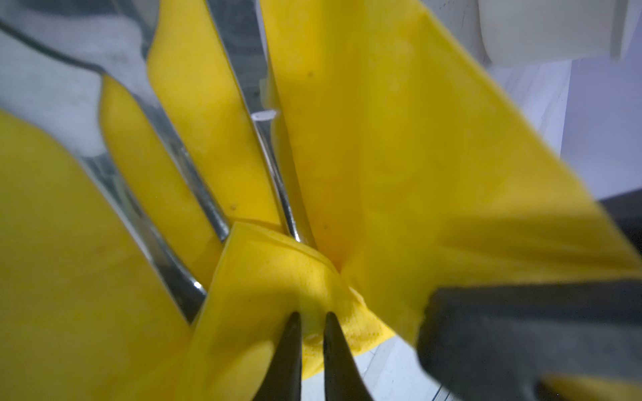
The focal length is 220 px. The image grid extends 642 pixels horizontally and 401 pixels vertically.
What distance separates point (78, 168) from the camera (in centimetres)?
5.3

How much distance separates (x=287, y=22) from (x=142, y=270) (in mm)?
84

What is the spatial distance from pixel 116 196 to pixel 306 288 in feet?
0.215

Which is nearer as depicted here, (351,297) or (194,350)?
(194,350)

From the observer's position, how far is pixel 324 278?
91 mm

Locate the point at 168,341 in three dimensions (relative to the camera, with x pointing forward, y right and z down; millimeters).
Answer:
(70, -45, 41)

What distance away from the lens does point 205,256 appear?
0.238ft

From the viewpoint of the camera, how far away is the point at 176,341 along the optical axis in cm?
7.1

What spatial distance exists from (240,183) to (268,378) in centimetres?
5.4

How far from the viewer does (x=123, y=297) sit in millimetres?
62

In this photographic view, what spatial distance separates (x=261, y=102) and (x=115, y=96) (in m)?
0.037

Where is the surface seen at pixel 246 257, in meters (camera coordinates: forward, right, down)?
(0.076, -0.023, 0.019)

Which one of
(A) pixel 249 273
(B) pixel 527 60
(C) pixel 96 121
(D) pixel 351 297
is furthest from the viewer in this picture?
(B) pixel 527 60

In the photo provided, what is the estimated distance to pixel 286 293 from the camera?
0.085 meters

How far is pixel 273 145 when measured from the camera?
7.9 cm

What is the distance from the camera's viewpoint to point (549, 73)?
285 mm

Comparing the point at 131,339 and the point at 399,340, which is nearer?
the point at 131,339
